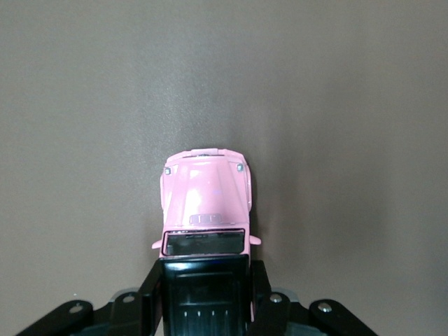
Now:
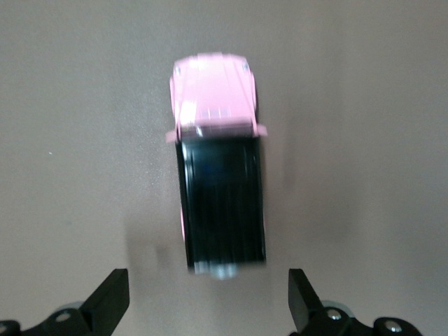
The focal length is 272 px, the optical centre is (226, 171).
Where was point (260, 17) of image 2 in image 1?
[294, 176]
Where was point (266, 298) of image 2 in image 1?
out of view
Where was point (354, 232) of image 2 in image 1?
out of view
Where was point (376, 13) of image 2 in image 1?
[419, 175]
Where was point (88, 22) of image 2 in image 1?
[117, 178]
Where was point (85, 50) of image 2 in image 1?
[112, 204]
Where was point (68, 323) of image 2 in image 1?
on the gripper
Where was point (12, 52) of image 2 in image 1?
[43, 205]
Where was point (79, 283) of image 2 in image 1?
out of view
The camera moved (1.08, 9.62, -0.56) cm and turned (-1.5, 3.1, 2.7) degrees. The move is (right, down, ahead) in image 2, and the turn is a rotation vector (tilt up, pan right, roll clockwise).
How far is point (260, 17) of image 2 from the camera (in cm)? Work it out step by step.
Same point in image 1: (294, 176)
Lens distortion: small
With the camera's turn undone = (294, 176) rotated by (1.5, -3.1, -2.7) degrees = (279, 166)
Shift in y = 166 - 17 = 149 px
Pixels from centre = 166 - 171 = -5 px
Depth = (focal length * move down - pixels from centre * move ahead) / shift = (272 * 9.62 - (-5) * (-0.56)) / 149 = (2616.64 - 2.8) / 149 = 2613.84 / 149 = 17.5 cm
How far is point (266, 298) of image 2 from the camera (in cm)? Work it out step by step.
Same point in image 1: out of view, so can't triangulate
Depth ~ 19.0 cm
